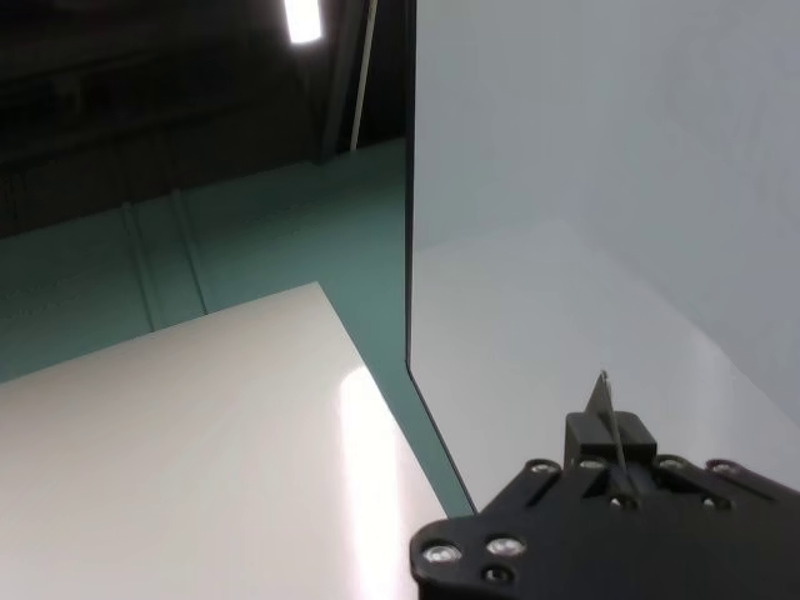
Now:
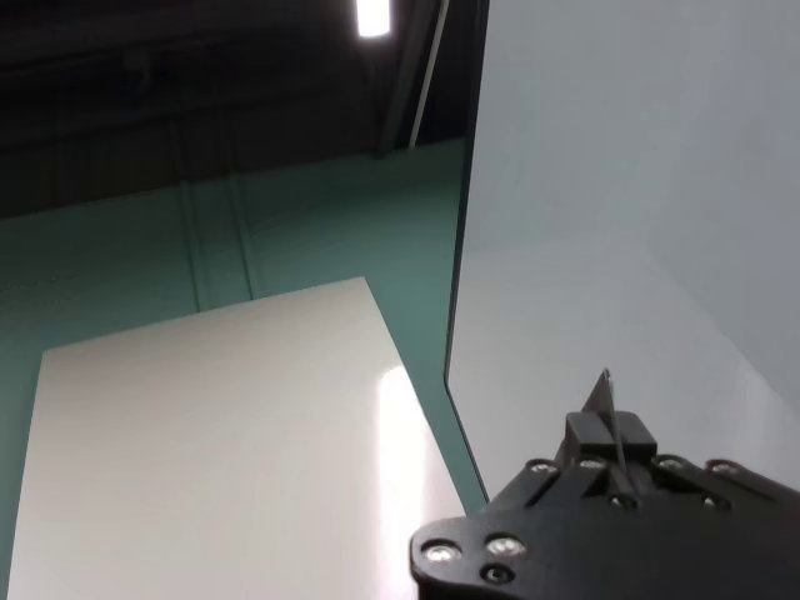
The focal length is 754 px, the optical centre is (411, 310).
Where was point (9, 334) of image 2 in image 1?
out of view
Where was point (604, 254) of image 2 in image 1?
[550, 218]
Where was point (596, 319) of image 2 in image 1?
[549, 282]
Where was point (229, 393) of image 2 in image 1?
[192, 409]
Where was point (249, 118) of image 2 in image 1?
[187, 134]
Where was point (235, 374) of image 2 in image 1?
[197, 390]
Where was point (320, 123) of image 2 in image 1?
[259, 133]
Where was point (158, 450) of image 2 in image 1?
[124, 474]
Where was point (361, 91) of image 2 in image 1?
[298, 99]
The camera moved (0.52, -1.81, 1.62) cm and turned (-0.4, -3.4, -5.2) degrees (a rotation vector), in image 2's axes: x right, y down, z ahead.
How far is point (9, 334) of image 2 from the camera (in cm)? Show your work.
Same point in image 1: out of view, so can't triangulate
Estimated depth ≈ 185.4 cm
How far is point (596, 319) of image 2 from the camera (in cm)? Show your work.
Same point in image 1: (549, 282)
Lens distortion: small
With the camera's turn undone = (549, 282) rotated by (0.4, 3.4, 5.2) degrees = (598, 291)
Parallax in y = 291 - 319 = -28 px
Pixels from centre = 291 - 310 = -19 px
Depth = (focal length × move down - pixels from centre × move ahead) / parallax = (754 × (-1.81) - (-19) × 1.62) / (-28) = (-1364.74 - (-30.78)) / (-28) = -1333.96 / (-28) = 47.6 cm
